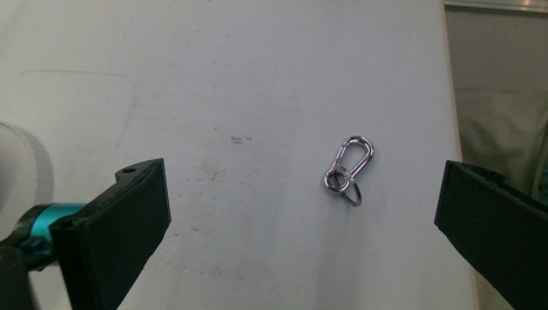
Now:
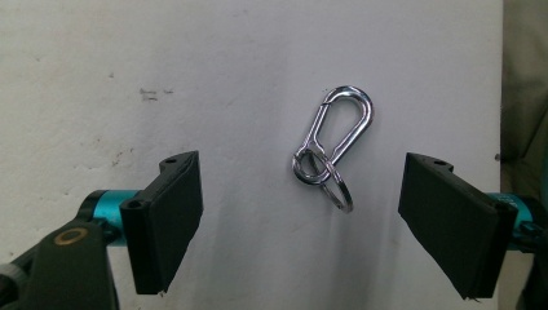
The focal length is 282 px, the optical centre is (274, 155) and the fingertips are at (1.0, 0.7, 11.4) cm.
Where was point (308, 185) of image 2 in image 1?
[334, 193]
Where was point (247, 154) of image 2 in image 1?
[295, 175]
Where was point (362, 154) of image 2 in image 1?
[367, 177]
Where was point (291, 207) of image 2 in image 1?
[323, 208]
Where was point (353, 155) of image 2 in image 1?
[361, 177]
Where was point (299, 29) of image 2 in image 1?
[327, 105]
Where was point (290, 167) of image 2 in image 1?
[322, 183]
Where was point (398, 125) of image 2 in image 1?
[391, 160]
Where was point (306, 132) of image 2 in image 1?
[332, 162]
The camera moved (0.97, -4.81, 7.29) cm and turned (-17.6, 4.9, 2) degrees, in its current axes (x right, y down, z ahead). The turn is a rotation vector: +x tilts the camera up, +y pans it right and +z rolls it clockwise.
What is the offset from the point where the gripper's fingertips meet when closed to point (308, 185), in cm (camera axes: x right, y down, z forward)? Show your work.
Same point in image 1: (334, 193)
Lens distortion: small
Without the rotation = (334, 193) rotated by (17.6, -4.9, -2) degrees = (309, 104)
Shift in y = 104 - 185 = -81 px
Pixels from centre = 104 - 155 = -51 px
Depth = (focal length * move down - pixels from centre * move ahead) / shift = (282 * (-4.81) - (-51) * 7.29) / (-81) = (-1356.42 - (-371.79)) / (-81) = -984.63 / (-81) = 12.2 cm
Right of the camera = (x - centre x) * depth / focal length = (308 - 274) * 12.2 / 282 = 1.5 cm
Down from the camera = (y - centre y) * depth / focal length = (185 - 155) * 12.2 / 282 = 1.3 cm
Offset = (right, down, depth) - fingertips = (1.5, 1.3, 12.2) - (1.0, 0.7, 11.4) = (0.5, 0.6, 0.8) cm
Between the fingers? maybe
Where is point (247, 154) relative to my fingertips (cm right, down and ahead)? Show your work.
Same point in image 1: (295, 175)
Lens distortion: small
Without the rotation = (295, 175) rotated by (17.6, -4.9, -2) degrees = (270, 87)
Shift in y = 87 - 154 = -67 px
Pixels from centre = 87 - 155 = -68 px
Depth = (focal length * move down - pixels from centre * move ahead) / shift = (282 * (-4.81) - (-68) * 7.29) / (-67) = (-1356.42 - (-495.72)) / (-67) = -860.7 / (-67) = 12.8 cm
Right of the camera = (x - centre x) * depth / focal length = (247 - 274) * 12.8 / 282 = -1.2 cm
Down from the camera = (y - centre y) * depth / focal length = (154 - 155) * 12.8 / 282 = 0.0 cm
Offset = (right, down, depth) - fingertips = (-1.2, 0.0, 12.8) - (1.0, 0.7, 11.4) = (-2.2, -0.7, 1.4) cm
Between the fingers? no
